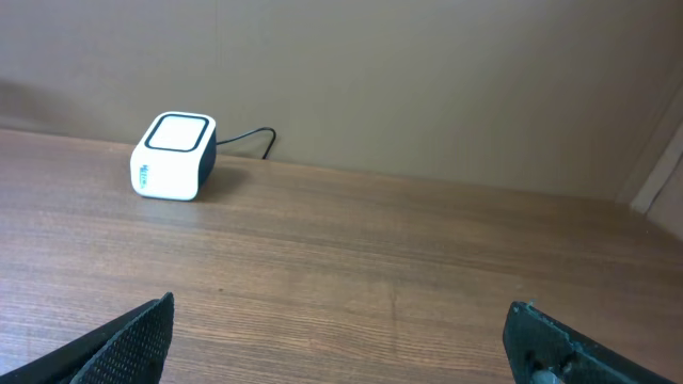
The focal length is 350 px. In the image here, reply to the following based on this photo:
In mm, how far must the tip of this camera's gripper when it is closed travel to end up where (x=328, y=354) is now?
220

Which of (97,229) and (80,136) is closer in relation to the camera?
(97,229)

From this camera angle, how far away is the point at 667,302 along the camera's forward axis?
40.2 centimetres

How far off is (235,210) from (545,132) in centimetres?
53.3

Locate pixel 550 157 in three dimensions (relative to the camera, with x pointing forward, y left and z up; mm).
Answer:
(618, -381, 61)

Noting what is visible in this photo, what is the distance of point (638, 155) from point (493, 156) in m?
0.256

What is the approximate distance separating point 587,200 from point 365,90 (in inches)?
18.17

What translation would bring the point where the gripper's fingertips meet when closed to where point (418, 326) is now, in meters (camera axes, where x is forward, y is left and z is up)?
(0.231, -0.077, -0.094)

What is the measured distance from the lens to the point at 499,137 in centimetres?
60.5

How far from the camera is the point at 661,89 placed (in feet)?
1.837

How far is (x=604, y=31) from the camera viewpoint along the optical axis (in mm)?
525

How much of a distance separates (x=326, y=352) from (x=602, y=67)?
604mm

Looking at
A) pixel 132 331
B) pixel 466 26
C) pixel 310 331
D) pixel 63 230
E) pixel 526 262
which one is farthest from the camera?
pixel 466 26

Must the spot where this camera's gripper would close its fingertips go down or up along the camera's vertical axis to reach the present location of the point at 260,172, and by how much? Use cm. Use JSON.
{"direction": "up", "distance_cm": 6.7}

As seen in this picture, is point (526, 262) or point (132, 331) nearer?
point (132, 331)

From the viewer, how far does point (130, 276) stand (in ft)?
1.118

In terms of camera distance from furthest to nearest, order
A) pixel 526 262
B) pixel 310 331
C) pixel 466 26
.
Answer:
pixel 466 26
pixel 526 262
pixel 310 331

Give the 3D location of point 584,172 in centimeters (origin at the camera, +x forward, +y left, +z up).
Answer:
(62.8, -45.1, 3.4)

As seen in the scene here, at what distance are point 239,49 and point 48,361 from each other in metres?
0.565

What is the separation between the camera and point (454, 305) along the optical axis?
1.173 ft

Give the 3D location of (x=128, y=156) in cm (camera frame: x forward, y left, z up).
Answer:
(58.0, 35.3, 5.9)

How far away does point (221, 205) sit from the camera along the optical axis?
477mm

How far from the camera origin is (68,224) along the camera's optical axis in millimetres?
400

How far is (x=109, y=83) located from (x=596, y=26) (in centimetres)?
78.8

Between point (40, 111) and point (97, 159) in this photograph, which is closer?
point (97, 159)

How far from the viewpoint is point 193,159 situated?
0.459m

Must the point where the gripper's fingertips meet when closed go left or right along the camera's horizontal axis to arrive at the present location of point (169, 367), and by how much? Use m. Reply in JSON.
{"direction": "left", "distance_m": 0.129}
